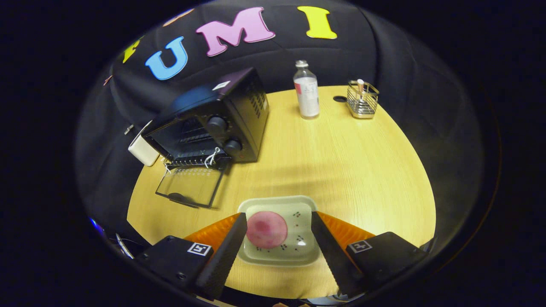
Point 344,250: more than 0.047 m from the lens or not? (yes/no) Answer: yes
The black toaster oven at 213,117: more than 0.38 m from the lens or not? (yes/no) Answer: no
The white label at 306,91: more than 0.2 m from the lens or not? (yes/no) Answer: yes
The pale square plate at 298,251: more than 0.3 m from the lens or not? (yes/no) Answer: no
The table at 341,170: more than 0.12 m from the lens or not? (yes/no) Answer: yes
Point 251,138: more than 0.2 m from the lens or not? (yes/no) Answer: yes
